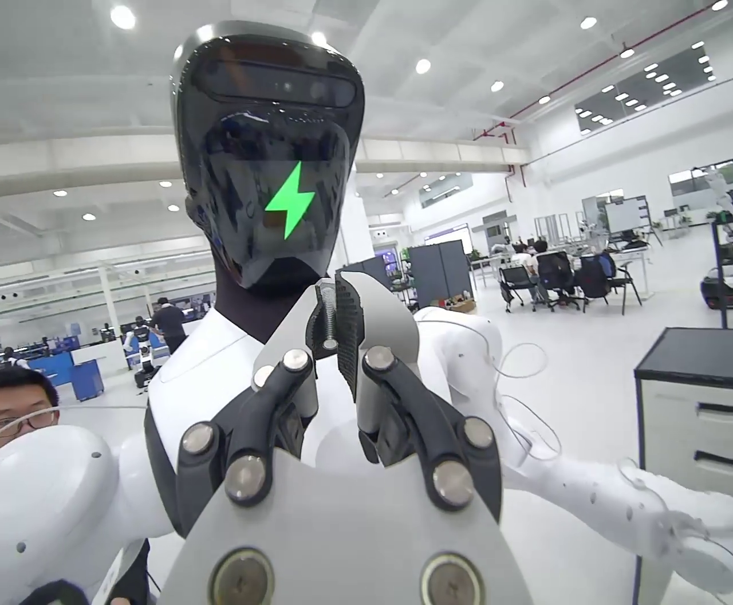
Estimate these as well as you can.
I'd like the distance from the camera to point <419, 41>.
160 in, roughly.

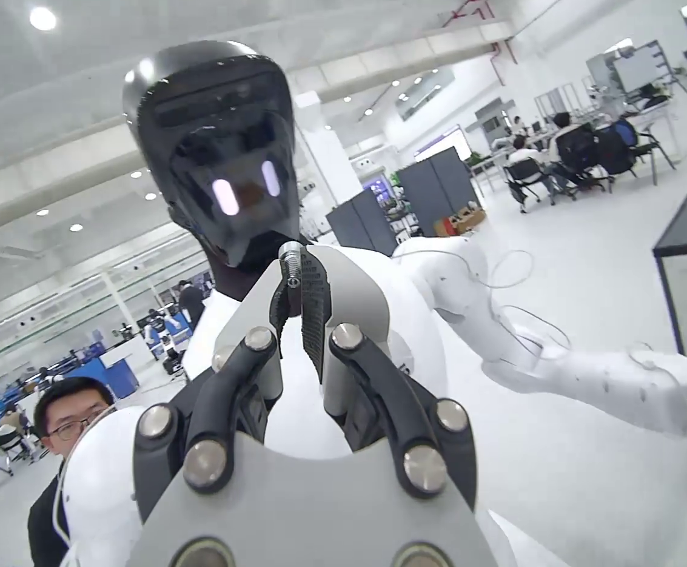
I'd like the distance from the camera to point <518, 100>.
266 in, roughly.

